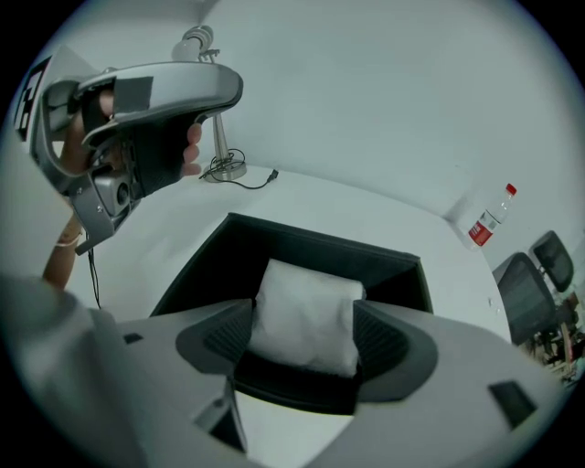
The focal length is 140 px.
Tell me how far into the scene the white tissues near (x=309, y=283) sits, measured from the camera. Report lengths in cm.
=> Around 10.2cm.
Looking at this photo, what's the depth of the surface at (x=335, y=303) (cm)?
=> Around 10.9cm.
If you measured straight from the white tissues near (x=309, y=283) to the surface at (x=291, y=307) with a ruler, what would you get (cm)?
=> Around 2.3cm.
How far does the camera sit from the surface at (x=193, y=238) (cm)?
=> Around 23.6cm.
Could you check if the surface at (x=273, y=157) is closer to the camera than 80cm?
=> Yes.
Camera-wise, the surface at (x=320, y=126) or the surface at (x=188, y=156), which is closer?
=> The surface at (x=188, y=156).
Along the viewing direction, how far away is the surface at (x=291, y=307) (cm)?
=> Around 9.5cm.
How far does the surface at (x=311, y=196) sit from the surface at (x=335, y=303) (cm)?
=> Around 28.5cm.
